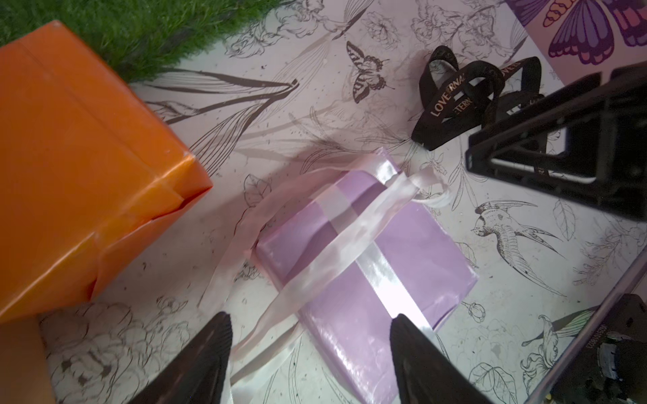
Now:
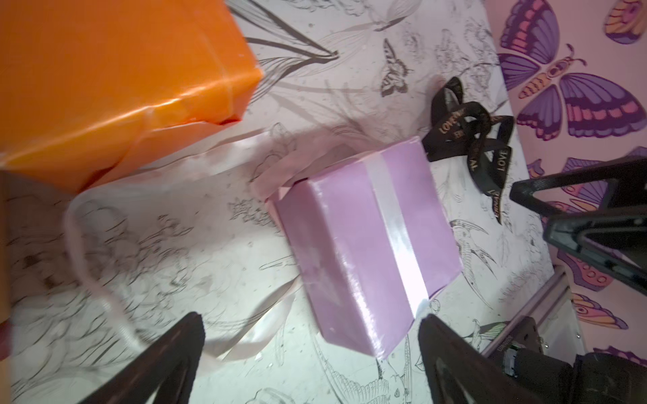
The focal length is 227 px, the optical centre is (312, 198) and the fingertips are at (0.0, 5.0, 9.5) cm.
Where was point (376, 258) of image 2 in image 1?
[351, 300]
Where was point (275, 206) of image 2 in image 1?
[257, 260]
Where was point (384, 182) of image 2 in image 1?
[346, 215]
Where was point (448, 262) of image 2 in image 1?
[452, 278]
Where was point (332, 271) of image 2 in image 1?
[307, 326]
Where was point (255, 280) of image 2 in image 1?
[256, 335]
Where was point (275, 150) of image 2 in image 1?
[251, 202]
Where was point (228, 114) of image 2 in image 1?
[179, 200]
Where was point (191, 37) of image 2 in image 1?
[119, 156]
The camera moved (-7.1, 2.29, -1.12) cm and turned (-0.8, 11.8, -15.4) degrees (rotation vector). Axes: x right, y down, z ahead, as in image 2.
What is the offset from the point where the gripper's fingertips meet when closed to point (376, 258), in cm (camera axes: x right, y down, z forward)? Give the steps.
In image 1: (351, 300)
Lens distortion: small
With the camera's turn undone = (351, 300) rotated by (0.8, -11.8, 15.4) degrees = (277, 296)
Parallax in x = 277 - 376 = -99 px
Pixels from centre = 277 - 312 = -35 px
Depth = (focal length · move right - pixels from centre · move ahead) / parallax = (227 · (-7.1) - (-35) · (-1.12)) / (-99) = (-1611.7 - 39.2) / (-99) = -1650.9 / (-99) = 16.7 cm
Right of the camera ≈ 4.7 cm
Down from the camera ≈ 4.1 cm
From the fingertips = (right, down, depth) - fingertips = (4.7, 4.1, 16.7) - (0.0, 5.0, 9.5) = (4.7, -0.9, 7.2) cm
Between the fingers? no
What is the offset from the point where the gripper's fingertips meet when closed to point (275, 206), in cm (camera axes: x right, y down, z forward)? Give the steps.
In image 1: (257, 260)
Lens distortion: small
With the camera's turn undone = (257, 260) rotated by (0.8, -11.8, 15.4) degrees = (189, 237)
Parallax in x = 189 - 275 = -86 px
Pixels from centre = 189 - 312 = -123 px
Depth = (focal length · move right - pixels from centre · move ahead) / parallax = (227 · (-7.1) - (-123) · (-1.12)) / (-86) = (-1611.7 - 137.76) / (-86) = -1749.46 / (-86) = 20.3 cm
Right of the camera = (x - centre x) · depth / focal length = (275 - 312) · 20.3 / 227 = -3.3 cm
Down from the camera = (y - centre y) · depth / focal length = (206 - 198) · 20.3 / 227 = 0.7 cm
From the fingertips = (right, down, depth) - fingertips = (-3.3, 0.7, 20.3) - (0.0, 5.0, 9.5) = (-3.3, -4.3, 10.8) cm
Between the fingers? no
